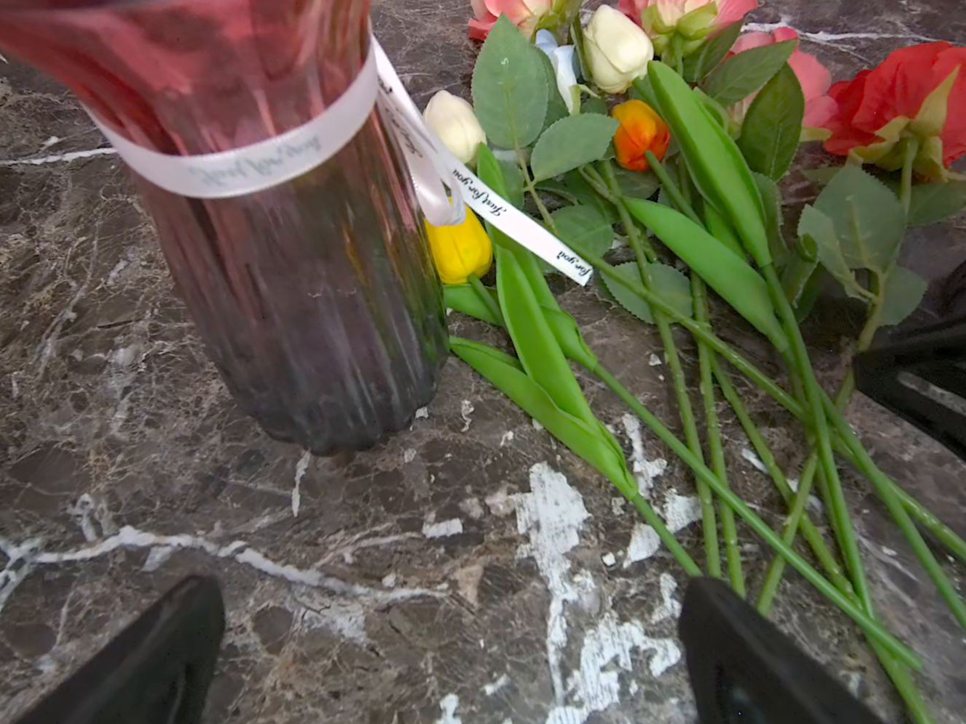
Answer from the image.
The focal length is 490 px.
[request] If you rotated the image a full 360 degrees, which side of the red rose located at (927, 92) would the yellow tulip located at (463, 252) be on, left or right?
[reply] left
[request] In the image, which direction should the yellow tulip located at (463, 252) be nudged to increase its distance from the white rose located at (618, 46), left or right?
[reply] left
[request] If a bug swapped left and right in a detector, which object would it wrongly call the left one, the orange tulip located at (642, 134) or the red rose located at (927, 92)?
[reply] the red rose
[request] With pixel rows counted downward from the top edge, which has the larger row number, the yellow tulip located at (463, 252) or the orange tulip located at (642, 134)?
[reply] the yellow tulip
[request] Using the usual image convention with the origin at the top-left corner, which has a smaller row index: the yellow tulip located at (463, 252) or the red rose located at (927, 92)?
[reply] the red rose
